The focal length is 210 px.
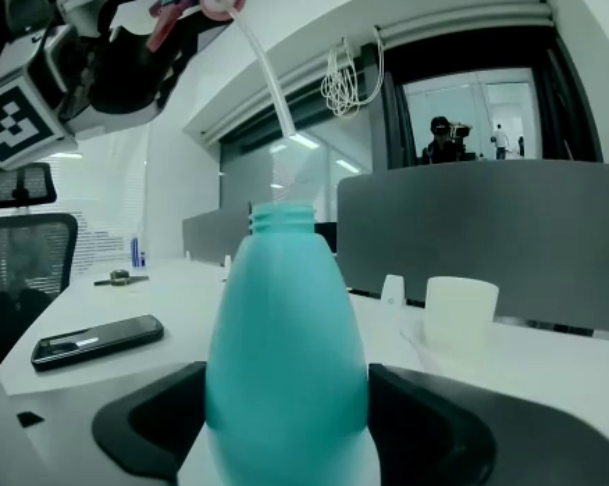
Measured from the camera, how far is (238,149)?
1744mm

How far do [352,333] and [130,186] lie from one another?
1.711 metres

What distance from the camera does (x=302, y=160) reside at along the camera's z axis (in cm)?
153.4

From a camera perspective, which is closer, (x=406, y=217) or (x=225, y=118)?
(x=406, y=217)

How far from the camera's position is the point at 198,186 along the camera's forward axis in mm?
1564

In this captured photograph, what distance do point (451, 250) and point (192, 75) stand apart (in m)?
2.100

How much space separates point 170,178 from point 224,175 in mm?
471

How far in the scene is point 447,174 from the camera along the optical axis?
309mm

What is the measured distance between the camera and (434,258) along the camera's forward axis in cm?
32.8

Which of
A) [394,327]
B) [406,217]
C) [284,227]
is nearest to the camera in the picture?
[284,227]

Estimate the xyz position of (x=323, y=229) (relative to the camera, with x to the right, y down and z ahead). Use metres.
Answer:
(0.141, -0.099, 1.572)

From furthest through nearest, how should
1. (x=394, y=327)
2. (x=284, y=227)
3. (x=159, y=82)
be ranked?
(x=394, y=327) → (x=159, y=82) → (x=284, y=227)

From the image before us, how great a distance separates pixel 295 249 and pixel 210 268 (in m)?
0.858

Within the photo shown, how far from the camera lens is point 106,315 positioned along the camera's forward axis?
26.2cm

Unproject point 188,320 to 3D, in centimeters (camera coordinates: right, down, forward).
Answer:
(-18.5, 12.2, 29.2)

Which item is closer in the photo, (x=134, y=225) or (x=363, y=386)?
(x=363, y=386)

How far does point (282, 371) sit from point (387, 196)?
1.264 ft

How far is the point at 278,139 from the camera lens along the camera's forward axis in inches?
63.59

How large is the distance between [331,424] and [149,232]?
166.8 cm

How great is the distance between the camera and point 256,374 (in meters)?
0.056

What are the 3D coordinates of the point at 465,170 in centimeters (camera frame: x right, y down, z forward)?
(25.5, -11.9, 28.9)

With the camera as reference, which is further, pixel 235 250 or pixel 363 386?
pixel 235 250

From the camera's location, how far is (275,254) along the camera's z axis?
70 millimetres
